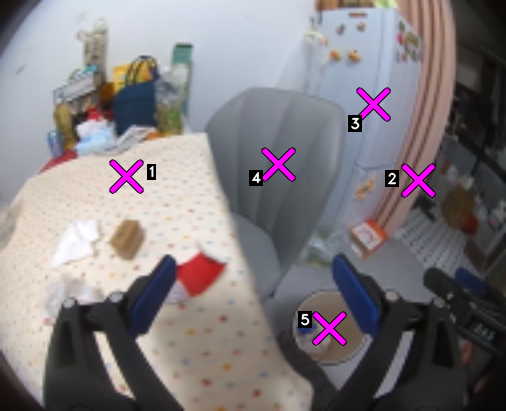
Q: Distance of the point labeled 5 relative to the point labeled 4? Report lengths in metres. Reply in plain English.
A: distance from the point labeled 4 to the point labeled 5 is roughly 0.648 metres
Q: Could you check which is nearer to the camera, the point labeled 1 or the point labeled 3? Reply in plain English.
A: Weighing the point labeled 1 against the point labeled 3 for camera distance, the nearer is the point labeled 1.
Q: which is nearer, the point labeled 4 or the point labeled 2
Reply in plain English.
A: Of the point labeled 4 and the point labeled 2, nearest the camera position is the point labeled 4.
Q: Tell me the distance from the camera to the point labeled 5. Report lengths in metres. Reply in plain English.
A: Measured from the camera, the point labeled 5 is 0.599 metres away.
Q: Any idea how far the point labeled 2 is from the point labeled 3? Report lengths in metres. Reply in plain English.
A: The 3D distance between the point labeled 2 and the point labeled 3 comes to 0.610 metres.
